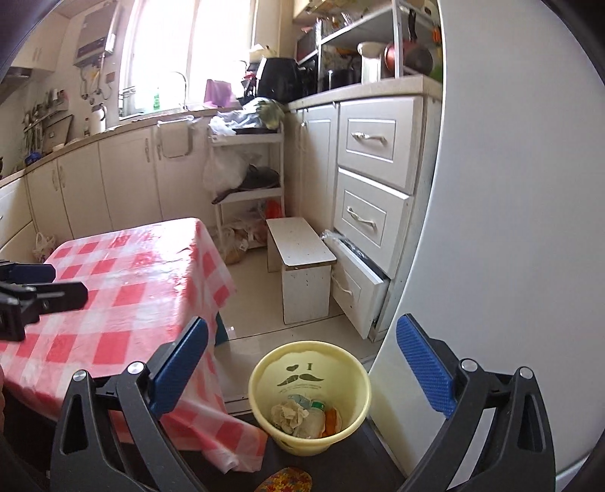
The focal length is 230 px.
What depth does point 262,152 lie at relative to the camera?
119.6cm

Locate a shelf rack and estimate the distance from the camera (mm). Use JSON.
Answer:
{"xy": [246, 182], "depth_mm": 1073}

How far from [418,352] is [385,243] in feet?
1.664

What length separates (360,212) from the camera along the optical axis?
0.644 meters

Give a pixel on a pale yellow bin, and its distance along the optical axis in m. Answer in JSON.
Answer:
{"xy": [310, 394], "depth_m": 0.531}

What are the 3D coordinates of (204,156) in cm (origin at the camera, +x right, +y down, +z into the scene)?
(-52.9, -52.6, 109.5)

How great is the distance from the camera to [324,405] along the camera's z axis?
499 millimetres

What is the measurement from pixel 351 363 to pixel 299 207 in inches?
32.96

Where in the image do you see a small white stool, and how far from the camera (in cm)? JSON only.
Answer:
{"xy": [303, 261], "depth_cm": 71.1}

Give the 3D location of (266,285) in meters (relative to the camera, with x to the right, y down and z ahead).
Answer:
(-0.159, 0.137, 1.012)

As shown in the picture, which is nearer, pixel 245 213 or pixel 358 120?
pixel 358 120

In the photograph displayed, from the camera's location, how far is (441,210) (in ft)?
0.756

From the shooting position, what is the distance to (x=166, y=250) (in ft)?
1.350

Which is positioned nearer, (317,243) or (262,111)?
(317,243)

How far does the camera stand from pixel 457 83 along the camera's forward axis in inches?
6.07

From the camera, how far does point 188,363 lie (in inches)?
3.25

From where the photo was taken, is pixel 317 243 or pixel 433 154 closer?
pixel 433 154

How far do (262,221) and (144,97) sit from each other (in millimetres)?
1466

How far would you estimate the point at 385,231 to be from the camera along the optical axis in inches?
21.76

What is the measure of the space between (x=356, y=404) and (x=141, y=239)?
1.957 feet
